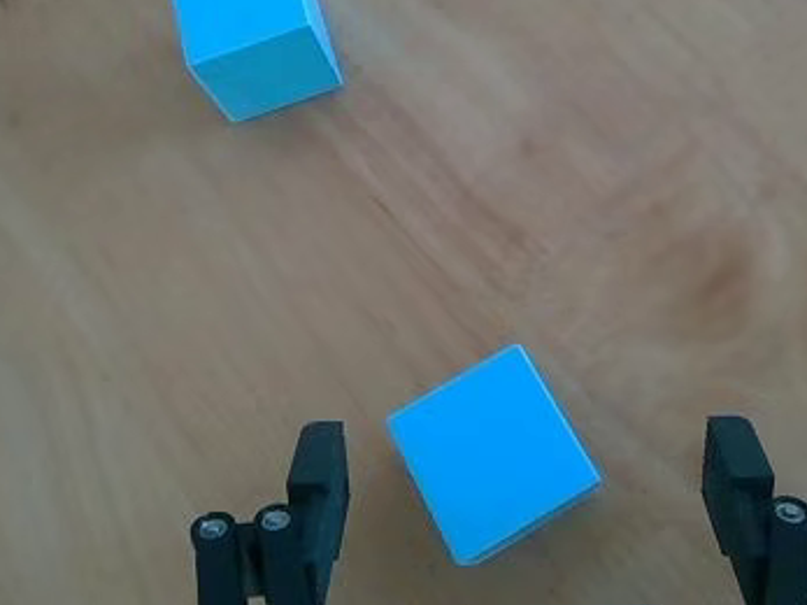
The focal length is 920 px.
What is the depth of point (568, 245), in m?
0.212
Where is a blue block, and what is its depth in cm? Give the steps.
Location: (496, 461)
Opposite edges: (447, 381), (533, 527)
Size in the image = √((533 − 447)² + (527 − 381)²) = 169 px
Actual size ≈ 3.1 cm
Distance from the camera = focal length × actual size ÷ size in the image = 920 × 3.1 ÷ 169 = 16.9 cm
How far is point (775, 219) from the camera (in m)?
0.208
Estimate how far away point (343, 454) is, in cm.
16.8
